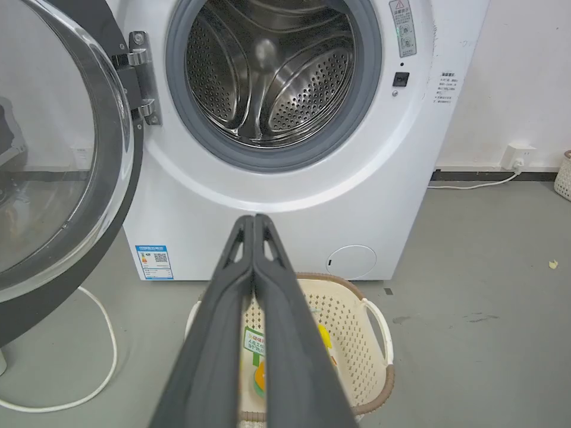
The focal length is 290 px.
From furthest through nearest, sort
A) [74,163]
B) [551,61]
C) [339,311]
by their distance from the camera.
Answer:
[551,61], [339,311], [74,163]

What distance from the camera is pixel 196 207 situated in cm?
55.1

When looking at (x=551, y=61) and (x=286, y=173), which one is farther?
(x=551, y=61)

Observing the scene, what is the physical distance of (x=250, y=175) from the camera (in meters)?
0.541

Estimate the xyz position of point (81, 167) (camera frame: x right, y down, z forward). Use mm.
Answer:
(-254, -57, 336)

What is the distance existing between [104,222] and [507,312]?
2.754ft

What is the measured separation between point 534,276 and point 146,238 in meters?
0.970

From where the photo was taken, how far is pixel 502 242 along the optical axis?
2.960 ft

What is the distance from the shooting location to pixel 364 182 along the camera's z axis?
0.548 metres

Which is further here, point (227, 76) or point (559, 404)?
point (227, 76)

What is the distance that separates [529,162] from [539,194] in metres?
0.128

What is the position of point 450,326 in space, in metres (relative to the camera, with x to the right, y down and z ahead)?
(0.357, 0.246, 0.659)

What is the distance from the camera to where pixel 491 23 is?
87.6 cm

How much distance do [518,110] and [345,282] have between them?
1007 mm

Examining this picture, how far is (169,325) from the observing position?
603 mm

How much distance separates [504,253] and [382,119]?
2.098 feet

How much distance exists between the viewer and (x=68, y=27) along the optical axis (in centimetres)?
22.8

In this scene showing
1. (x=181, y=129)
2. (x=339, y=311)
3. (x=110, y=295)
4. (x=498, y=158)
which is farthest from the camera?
(x=498, y=158)

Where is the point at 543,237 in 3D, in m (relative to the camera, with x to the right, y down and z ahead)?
(0.787, 0.072, 0.925)

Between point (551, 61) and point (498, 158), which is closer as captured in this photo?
point (551, 61)

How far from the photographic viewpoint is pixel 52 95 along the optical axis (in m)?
0.276

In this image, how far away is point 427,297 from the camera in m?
0.722

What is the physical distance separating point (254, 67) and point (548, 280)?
0.947m
